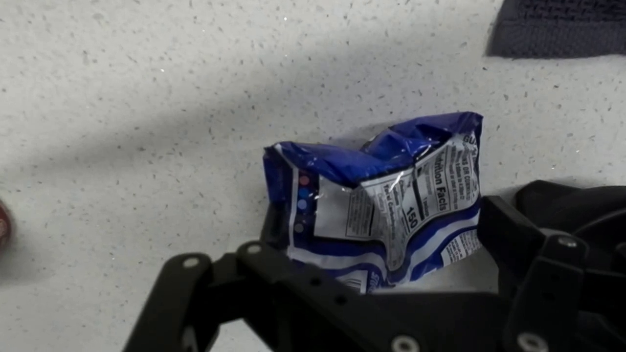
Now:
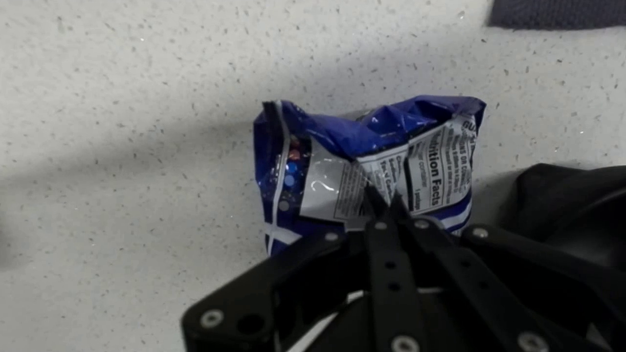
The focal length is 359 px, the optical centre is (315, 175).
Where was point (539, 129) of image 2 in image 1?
[537, 148]
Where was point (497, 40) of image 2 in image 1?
[497, 68]
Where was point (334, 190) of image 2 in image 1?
[344, 211]
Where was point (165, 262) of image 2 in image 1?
hidden
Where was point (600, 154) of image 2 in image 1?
[595, 171]
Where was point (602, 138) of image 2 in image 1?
[597, 156]
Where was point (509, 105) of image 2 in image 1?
[508, 127]
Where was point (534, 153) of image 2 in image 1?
[532, 170]
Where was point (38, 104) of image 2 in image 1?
[64, 130]
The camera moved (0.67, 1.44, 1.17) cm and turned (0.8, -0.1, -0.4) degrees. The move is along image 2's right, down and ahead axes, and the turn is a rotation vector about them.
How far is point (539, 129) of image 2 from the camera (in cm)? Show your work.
Same point in image 1: (537, 148)
Lens distortion: small
Corrected for the turn = (537, 148) rotated by (-0.8, 0.1, 0.4) degrees = (538, 155)
Shift in y = 155 - 129 = 26 px
Pixels from centre = 155 - 175 = -20 px
Depth = (focal length * move down - pixels from centre * move ahead) / shift = (359 * 1.44 - (-20) * 1.17) / 26 = (516.96 - (-23.4)) / 26 = 540.36 / 26 = 20.8 cm
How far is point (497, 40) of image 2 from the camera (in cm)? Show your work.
Same point in image 1: (497, 68)
Lens distortion: small
Corrected for the turn = (497, 68) rotated by (-0.8, 0.1, 0.4) degrees = (498, 75)
Shift in y = 75 - 40 = 35 px
Pixels from centre = 75 - 175 = -100 px
Depth = (focal length * move down - pixels from centre * move ahead) / shift = (359 * 1.44 - (-100) * 1.17) / 35 = (516.96 - (-117)) / 35 = 633.96 / 35 = 18.1 cm
